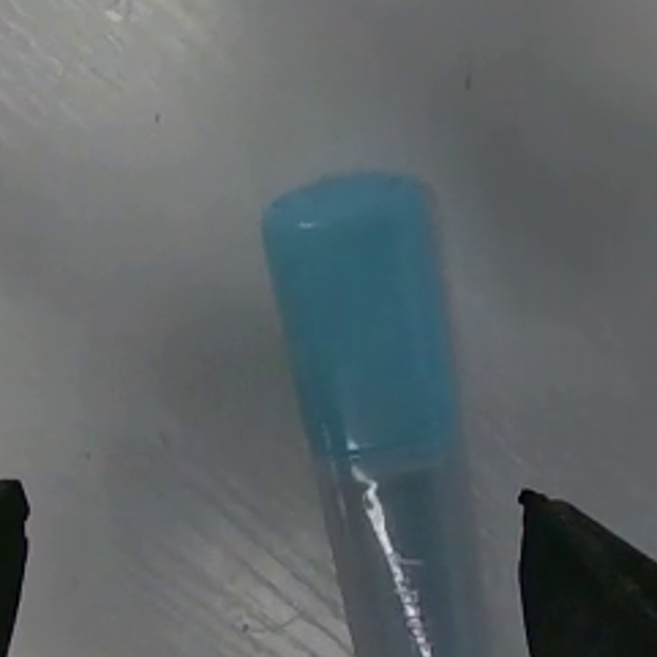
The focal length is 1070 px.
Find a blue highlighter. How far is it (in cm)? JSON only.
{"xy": [353, 254], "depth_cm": 15.7}
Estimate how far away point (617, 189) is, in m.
0.170
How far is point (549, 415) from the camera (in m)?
0.184
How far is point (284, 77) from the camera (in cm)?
16.3
